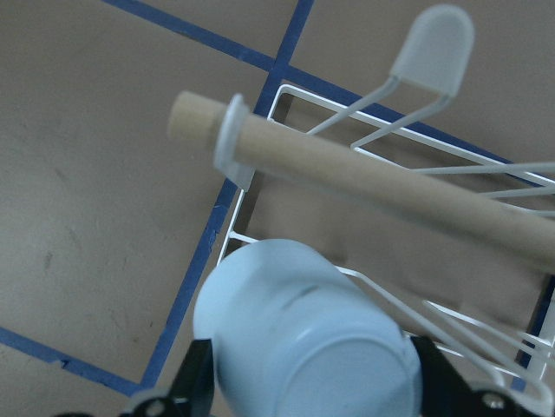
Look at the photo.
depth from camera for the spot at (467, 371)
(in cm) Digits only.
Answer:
27.8
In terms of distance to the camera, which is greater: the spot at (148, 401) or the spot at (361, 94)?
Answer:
spot at (361, 94)
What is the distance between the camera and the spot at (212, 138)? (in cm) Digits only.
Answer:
10.0
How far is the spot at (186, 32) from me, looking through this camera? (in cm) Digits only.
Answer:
27.7
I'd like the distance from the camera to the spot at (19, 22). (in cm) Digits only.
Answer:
27.3
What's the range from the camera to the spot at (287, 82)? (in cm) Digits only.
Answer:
27.9
